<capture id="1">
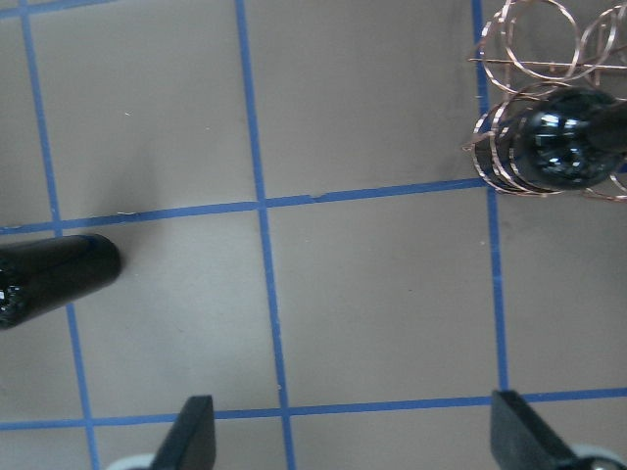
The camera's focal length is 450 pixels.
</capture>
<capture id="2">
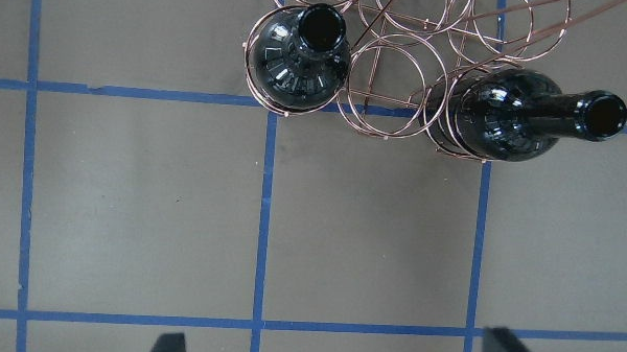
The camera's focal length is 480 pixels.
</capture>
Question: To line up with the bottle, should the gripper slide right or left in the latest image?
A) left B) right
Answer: B

